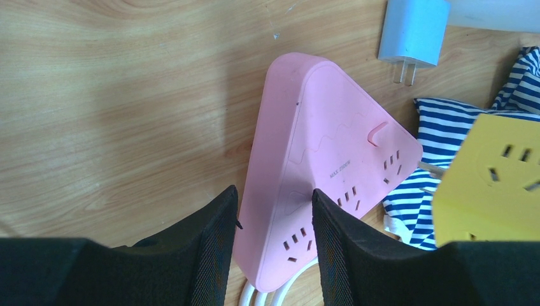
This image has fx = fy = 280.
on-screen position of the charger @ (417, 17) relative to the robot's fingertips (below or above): above
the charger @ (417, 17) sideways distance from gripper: right: 4 inches
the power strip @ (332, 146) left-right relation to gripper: right
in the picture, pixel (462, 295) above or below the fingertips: below
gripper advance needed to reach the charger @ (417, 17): 4 inches
